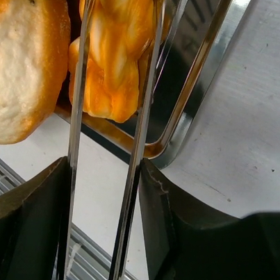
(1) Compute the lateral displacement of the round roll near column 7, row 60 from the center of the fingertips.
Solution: For the round roll near column 7, row 60: 0.072 metres left.
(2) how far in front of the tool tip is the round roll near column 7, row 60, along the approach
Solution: The round roll near column 7, row 60 is 0.082 metres ahead.
